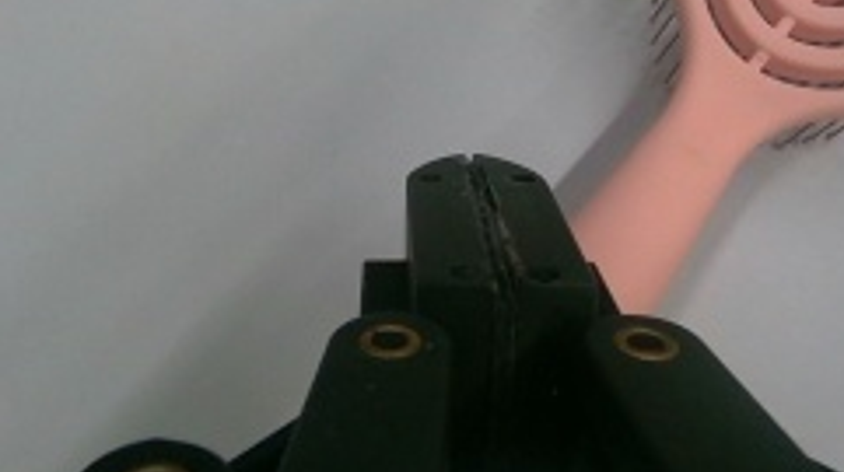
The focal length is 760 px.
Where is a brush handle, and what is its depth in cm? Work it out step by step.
Location: (635, 225)
Endpoints: (622, 166), (706, 222)
Apparent size = sqrt((706 - 622)^2 + (222 - 166)^2) = 101 px
Physical size ≈ 2.1 cm
Depth = focal length * physical size / apparent size = 760 * 2.1 / 101 = 15.8 cm
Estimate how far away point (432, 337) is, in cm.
7.3
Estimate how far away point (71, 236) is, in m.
0.189
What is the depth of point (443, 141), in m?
0.193
